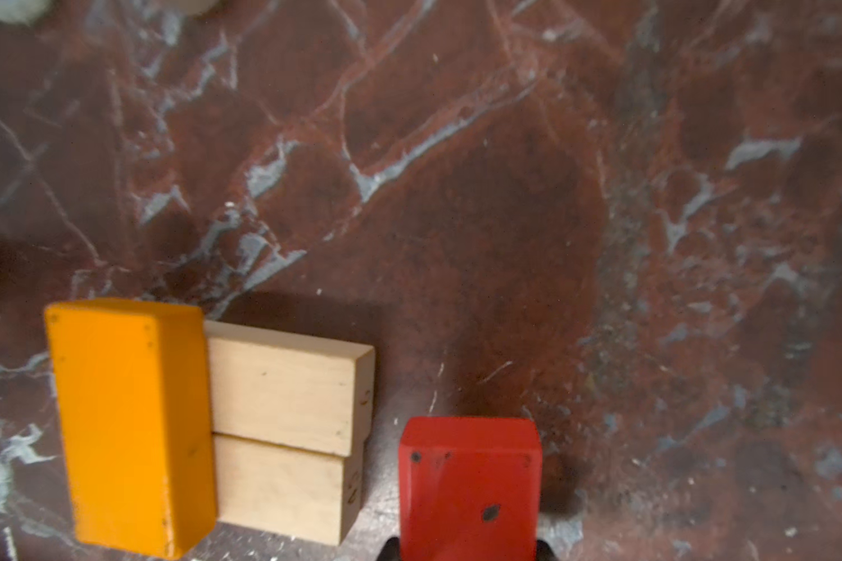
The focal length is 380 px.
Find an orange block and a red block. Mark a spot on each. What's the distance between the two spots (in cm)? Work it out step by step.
Orange block: pixel (128, 348), depth ~ 8.7 cm
Red block: pixel (470, 461), depth ~ 7.7 cm
Gap in the image plane ~ 8.0 cm
Depth gap = 8.7 - 7.7 = 1.0 cm
Straight-line distance = sqrt(gap in the image plane**2 + depth gap**2) = sqrt(8.0**2 + 1.0**2) = 8.1 cm
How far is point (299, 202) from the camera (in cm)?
10.2
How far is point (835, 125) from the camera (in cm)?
8.2
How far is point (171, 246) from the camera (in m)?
0.11
